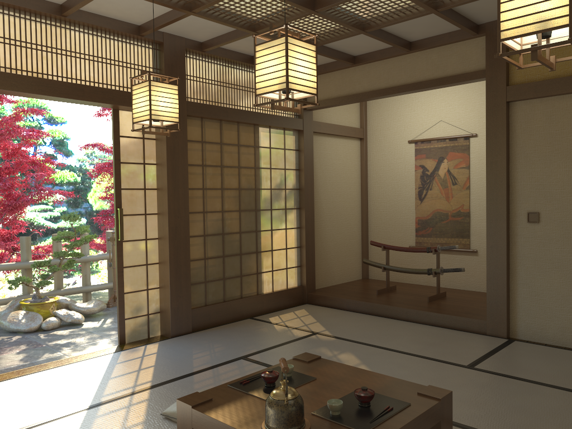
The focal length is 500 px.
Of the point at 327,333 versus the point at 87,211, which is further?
the point at 87,211

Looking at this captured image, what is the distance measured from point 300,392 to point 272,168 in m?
3.76

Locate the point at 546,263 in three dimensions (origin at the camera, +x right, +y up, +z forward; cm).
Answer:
(236, -45, 449)

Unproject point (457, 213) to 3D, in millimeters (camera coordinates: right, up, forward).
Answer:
(2223, 18, 6432)

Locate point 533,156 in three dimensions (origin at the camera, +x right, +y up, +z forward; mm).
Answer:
(2264, 528, 4528)

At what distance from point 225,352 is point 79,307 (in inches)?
108

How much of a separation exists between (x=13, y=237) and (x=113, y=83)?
409 cm

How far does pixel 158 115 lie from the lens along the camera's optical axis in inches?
123

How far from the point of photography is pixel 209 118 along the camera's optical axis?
526cm

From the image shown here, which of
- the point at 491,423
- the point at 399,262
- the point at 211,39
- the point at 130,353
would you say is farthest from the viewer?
the point at 399,262

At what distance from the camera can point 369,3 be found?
408 cm

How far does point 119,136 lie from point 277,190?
82.5 inches

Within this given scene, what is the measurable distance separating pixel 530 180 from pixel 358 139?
10.2 feet

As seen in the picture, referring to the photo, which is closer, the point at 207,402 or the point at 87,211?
the point at 207,402

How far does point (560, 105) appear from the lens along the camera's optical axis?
436cm

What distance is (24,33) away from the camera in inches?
156

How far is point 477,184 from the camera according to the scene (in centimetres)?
625

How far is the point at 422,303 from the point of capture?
18.6ft

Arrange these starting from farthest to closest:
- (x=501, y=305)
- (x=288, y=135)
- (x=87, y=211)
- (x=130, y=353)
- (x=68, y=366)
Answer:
1. (x=87, y=211)
2. (x=288, y=135)
3. (x=501, y=305)
4. (x=130, y=353)
5. (x=68, y=366)

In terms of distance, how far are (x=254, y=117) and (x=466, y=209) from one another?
2.94 metres

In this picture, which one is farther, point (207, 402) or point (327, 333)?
point (327, 333)

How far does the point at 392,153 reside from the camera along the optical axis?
707 centimetres

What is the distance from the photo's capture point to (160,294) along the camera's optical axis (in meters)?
5.00
